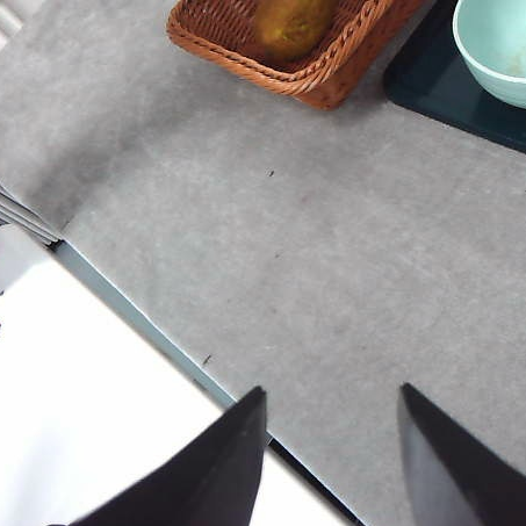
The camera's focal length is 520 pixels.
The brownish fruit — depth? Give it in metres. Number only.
0.423
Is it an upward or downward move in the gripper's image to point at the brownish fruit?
up
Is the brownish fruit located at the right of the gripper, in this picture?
No
